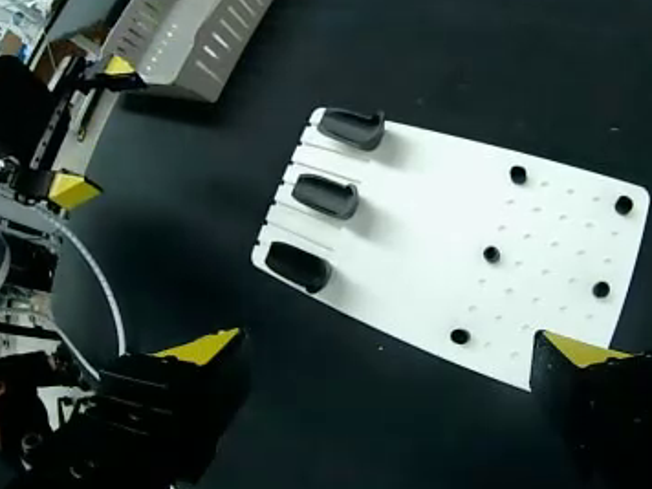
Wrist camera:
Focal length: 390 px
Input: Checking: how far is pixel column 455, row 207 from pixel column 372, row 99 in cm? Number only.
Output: 13.6
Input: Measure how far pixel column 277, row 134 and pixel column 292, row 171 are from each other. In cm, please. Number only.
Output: 5.8
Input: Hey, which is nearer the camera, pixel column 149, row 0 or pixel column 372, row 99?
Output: pixel column 372, row 99
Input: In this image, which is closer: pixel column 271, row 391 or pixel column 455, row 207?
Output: pixel column 455, row 207
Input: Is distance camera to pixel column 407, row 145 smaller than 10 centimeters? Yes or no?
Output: No
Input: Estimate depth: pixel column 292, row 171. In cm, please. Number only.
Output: 35.3
